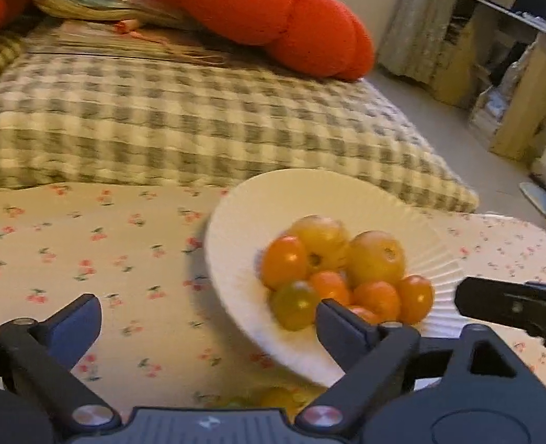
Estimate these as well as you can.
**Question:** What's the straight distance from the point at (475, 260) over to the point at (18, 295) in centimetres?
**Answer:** ~44.9 centimetres

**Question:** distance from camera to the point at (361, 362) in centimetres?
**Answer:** ~8.2 centimetres

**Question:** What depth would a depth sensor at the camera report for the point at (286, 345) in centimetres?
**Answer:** ~22.0 centimetres

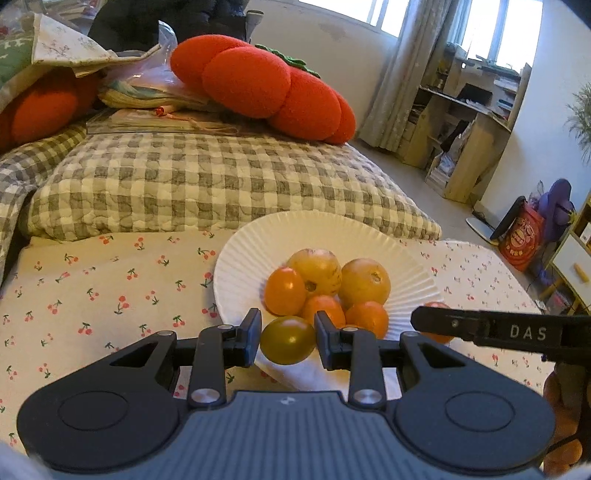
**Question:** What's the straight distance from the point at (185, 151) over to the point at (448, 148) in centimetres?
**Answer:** ~196.3 centimetres

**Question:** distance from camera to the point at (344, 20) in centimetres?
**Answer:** ~159.9 centimetres

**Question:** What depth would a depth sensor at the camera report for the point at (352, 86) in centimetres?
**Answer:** ~199.1 centimetres

